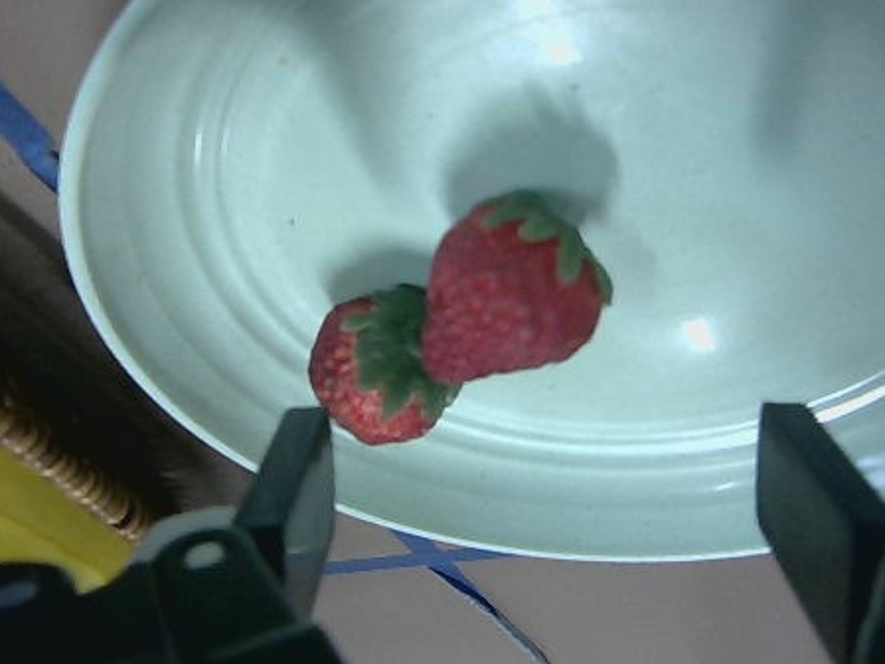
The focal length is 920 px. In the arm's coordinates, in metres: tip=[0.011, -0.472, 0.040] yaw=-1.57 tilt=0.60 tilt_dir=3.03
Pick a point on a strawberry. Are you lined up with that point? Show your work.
Strawberry: at (518, 287)
Going straight down, the gripper lands at: (548, 364)
Error right in the picture ≈ -0.006 m
Error up in the picture ≈ 0.017 m
Picture right, in the arm's axes = (cos(yaw), sin(yaw)) = (cos(-1.57), sin(-1.57)) = (0.001, -1.000)
Picture up, in the arm's axes = (-sin(yaw), cos(yaw)) = (1.000, 0.001)
Move = error right · picture right + error up · picture up = -0.006 · (0.001, -1.000) + 0.017 · (1.000, 0.001) = (0.017, 0.006) m
Target = tip + move = (0.011, -0.472) + (0.017, 0.006) = (0.028, -0.466) m
Length of the move = √(0.017² + 0.006²) = 0.018 m
Lined up (within 0.02 m)? 0.018 < 0.02, so yes
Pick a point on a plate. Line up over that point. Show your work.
Plate: at (761, 10)
Going straight down, the gripper lands at: (548, 364)
Error right in the picture ≈ 0.029 m
Error up in the picture ≈ 0.064 m
Picture right, in the arm's axes = (cos(yaw), sin(yaw)) = (cos(-1.57), sin(-1.57)) = (0.001, -1.000)
Picture up, in the arm's axes = (-sin(yaw), cos(yaw)) = (1.000, 0.001)
Move = error right · picture right + error up · picture up = 0.029 · (0.001, -1.000) + 0.064 · (1.000, 0.001) = (0.064, -0.029) m
Target = tip + move = (0.011, -0.472) + (0.064, -0.029) = (0.075, -0.501) m
Length of the move = √(0.064² + (-0.029)²) = 0.070 m
Lined up to begin with (within 0.02 m)? 0.070 ≥ 0.02, so no
